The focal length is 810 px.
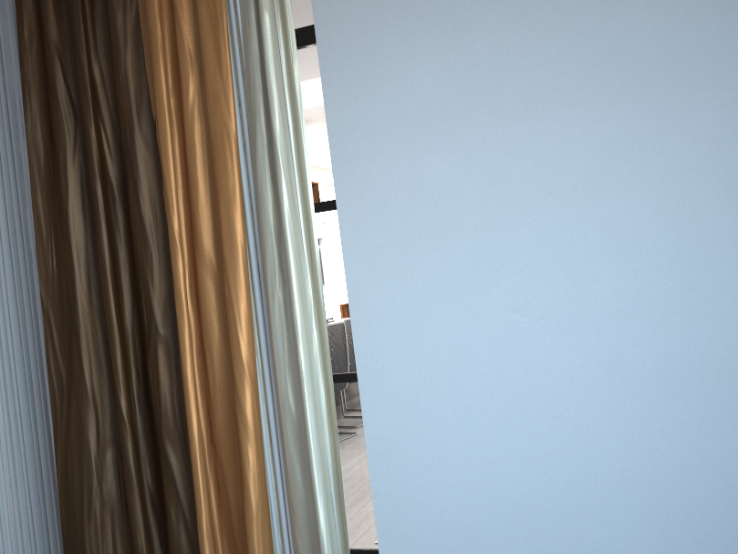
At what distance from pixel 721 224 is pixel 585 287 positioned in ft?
1.07

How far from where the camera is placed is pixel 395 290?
2.11 meters

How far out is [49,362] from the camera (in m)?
2.24

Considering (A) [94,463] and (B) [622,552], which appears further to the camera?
(A) [94,463]

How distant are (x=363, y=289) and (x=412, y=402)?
321 millimetres

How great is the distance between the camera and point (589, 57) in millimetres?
1926

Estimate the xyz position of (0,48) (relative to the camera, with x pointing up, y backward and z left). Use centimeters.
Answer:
(71, -247, 115)

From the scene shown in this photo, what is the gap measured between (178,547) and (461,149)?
1.31m

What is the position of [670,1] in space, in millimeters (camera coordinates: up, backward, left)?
(629, -1865, -686)

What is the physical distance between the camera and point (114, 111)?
2.29 metres

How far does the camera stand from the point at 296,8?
2409 mm

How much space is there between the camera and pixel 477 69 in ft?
6.61

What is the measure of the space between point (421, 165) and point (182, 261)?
27.1 inches

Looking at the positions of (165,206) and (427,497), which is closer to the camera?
(427,497)

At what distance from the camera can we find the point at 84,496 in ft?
7.28

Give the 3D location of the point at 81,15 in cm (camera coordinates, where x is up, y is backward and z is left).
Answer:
(74, -223, 81)

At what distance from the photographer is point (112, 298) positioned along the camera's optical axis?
7.25 feet

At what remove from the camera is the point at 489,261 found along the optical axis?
203 centimetres

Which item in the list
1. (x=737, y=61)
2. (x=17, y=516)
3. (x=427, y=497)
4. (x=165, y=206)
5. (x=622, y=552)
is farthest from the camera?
(x=17, y=516)

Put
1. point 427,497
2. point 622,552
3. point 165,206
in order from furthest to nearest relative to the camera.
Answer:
point 165,206 > point 427,497 > point 622,552

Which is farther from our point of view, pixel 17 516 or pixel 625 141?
pixel 17 516

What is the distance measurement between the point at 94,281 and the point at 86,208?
0.69 feet

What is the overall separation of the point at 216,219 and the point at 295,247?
0.87ft
